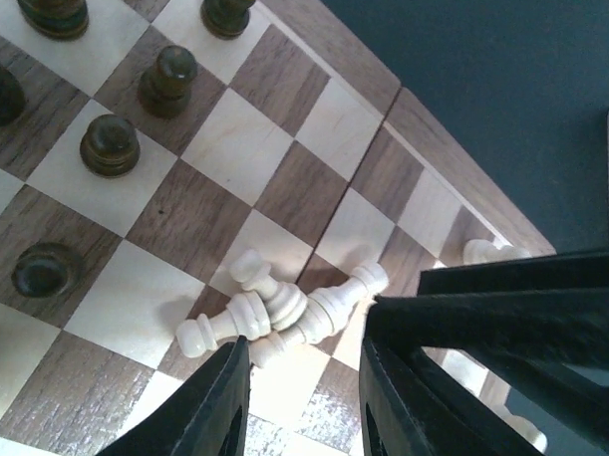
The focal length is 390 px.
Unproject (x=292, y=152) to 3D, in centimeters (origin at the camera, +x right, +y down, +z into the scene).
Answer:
(-0.4, -2.8, 14.4)

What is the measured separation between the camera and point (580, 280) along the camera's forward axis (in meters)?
0.098

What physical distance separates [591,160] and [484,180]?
0.521ft

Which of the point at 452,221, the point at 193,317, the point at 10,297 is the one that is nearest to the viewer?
the point at 10,297

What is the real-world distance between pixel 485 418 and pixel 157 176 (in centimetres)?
10.8

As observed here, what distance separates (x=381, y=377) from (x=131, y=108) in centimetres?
10.5

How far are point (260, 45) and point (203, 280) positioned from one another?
0.279 feet

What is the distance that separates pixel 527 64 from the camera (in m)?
0.253

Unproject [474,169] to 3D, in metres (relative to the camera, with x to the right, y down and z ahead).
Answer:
(0.084, -0.029, 0.192)

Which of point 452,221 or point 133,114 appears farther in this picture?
point 452,221

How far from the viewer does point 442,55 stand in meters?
0.215

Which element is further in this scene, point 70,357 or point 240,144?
point 240,144

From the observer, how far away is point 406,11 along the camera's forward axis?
0.665 ft

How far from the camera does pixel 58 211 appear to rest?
0.110 m

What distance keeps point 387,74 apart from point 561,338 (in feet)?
0.429

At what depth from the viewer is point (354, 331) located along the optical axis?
158 millimetres

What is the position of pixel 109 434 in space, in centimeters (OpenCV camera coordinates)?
(-5.9, 6.2, 11.6)

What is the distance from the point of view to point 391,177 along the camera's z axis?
166 mm

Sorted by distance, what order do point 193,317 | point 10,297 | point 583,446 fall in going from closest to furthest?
point 10,297 < point 193,317 < point 583,446

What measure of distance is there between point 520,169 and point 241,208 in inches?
7.81

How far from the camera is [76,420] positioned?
112mm

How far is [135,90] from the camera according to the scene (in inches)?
4.71

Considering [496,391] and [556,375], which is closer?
[556,375]
